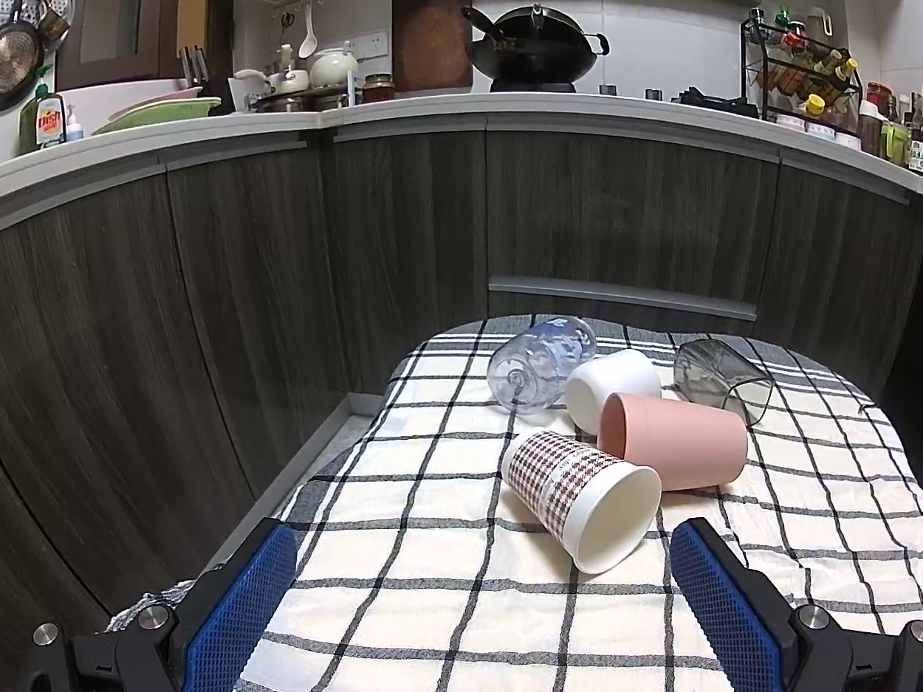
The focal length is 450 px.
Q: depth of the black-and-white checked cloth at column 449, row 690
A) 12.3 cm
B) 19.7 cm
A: B
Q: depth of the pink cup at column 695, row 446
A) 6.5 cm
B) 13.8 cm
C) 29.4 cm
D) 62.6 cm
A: C
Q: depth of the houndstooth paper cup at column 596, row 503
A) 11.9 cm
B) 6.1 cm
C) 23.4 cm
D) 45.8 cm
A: C
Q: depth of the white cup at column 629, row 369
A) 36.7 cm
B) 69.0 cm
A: A
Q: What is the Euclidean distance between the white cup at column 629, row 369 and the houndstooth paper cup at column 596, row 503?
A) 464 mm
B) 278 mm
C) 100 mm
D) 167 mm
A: D
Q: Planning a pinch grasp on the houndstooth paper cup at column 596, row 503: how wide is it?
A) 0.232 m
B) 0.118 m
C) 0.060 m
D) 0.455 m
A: C
